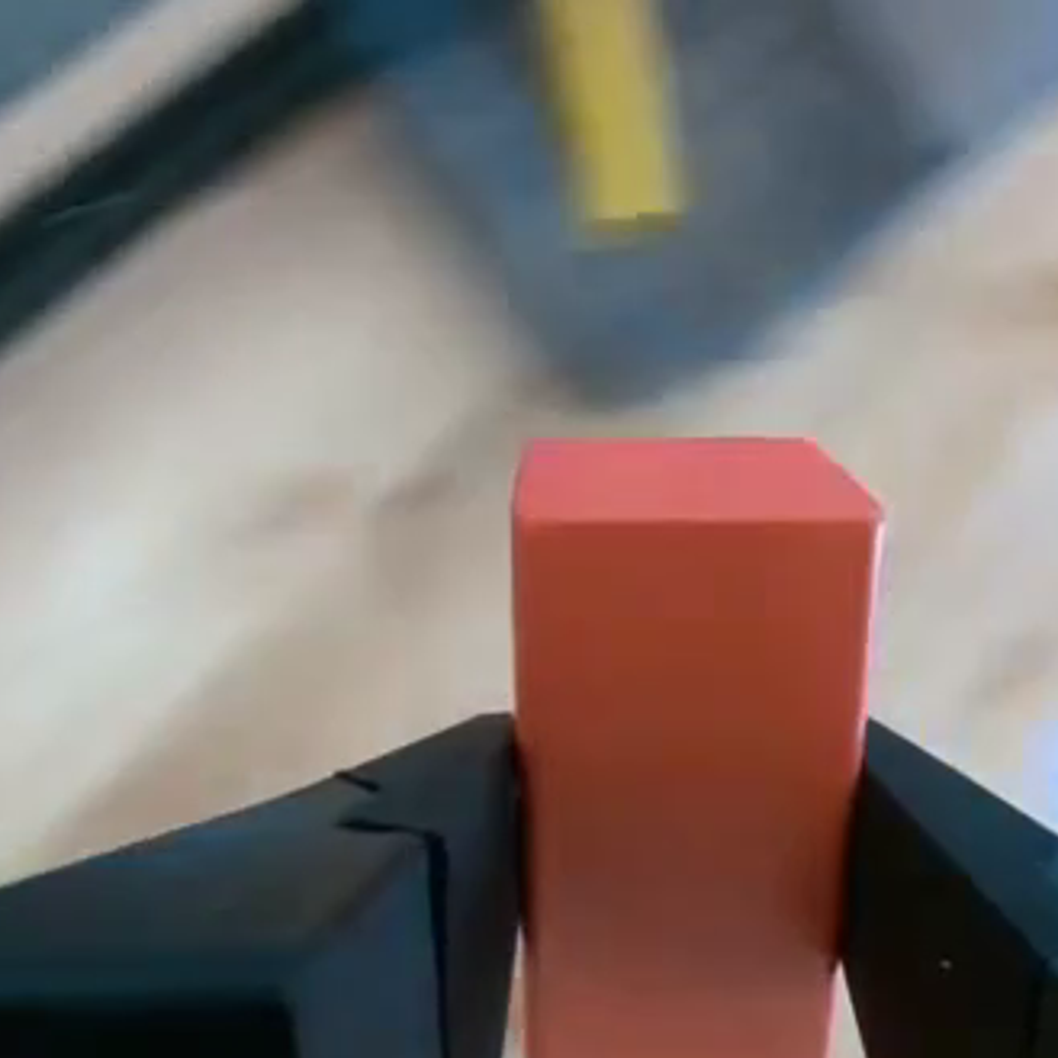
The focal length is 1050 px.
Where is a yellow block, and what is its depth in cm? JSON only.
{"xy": [635, 149], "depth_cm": 29.5}
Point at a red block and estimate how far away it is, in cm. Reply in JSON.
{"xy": [699, 545], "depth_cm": 7.7}
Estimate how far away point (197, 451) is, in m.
0.277
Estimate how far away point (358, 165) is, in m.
0.299
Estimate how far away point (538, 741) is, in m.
0.081
